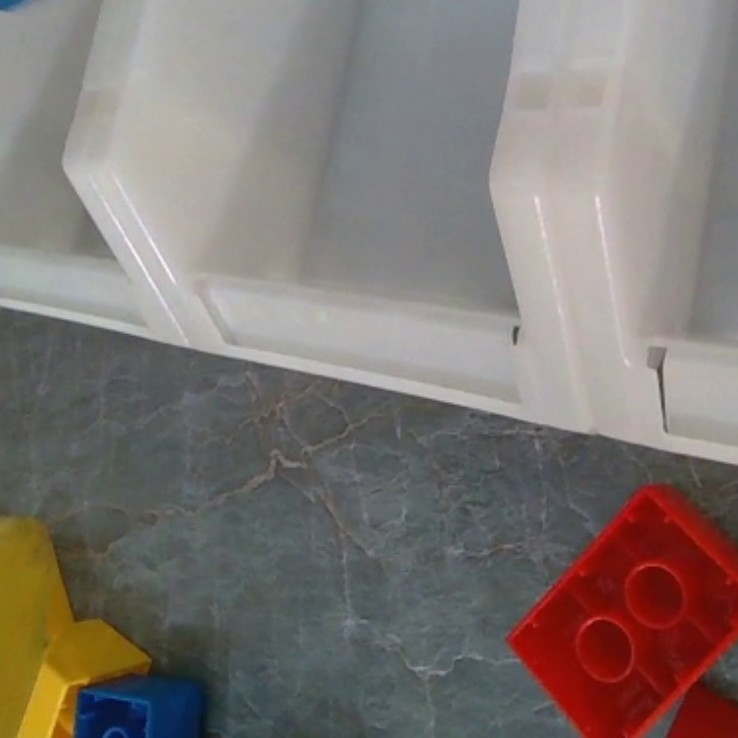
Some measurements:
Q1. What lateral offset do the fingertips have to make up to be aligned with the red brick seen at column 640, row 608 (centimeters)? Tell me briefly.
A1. It's 4cm to the right.

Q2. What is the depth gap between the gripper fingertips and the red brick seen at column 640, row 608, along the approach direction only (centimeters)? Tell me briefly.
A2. 4cm ahead.

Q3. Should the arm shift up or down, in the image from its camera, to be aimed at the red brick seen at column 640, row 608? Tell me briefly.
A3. Down, in its own frame.

